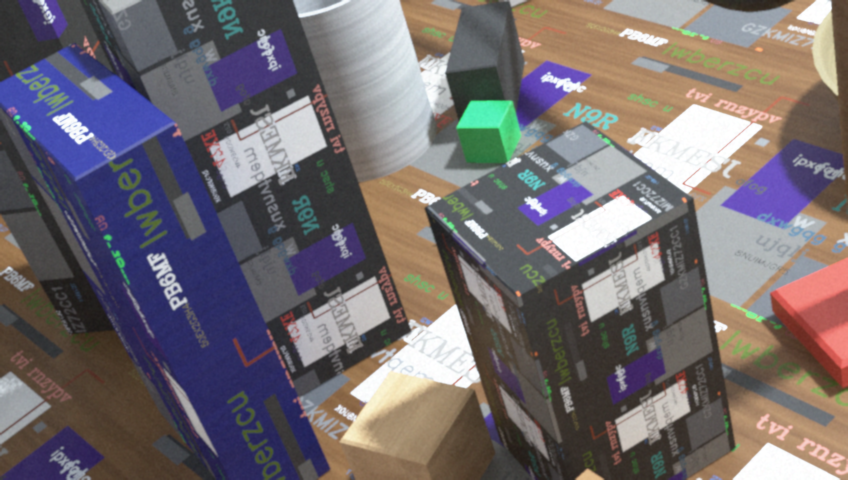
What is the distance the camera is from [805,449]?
51.7 centimetres

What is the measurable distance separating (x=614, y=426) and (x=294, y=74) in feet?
0.61

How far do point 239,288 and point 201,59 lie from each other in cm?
8.9

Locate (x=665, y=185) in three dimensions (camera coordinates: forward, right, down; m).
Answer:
(0.458, 0.082, -0.019)

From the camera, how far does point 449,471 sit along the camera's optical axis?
20.61 inches

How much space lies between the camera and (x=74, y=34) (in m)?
0.59

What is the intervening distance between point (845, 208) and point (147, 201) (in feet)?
1.07

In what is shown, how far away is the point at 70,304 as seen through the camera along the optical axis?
0.68m

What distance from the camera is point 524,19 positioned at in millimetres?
825

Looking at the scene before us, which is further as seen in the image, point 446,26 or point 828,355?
point 446,26

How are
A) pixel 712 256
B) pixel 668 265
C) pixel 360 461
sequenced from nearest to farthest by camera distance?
pixel 668 265 < pixel 360 461 < pixel 712 256

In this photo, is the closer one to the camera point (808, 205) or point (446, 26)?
point (808, 205)

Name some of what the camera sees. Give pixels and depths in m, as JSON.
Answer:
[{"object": "box", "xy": [485, 57], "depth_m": 0.718}]

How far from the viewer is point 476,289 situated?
0.47 metres

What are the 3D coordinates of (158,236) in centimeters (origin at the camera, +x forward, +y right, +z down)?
(47.8, -9.4, -0.1)

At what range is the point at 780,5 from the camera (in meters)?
0.52

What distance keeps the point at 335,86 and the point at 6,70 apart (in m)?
0.17

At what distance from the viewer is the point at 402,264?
66.9 centimetres
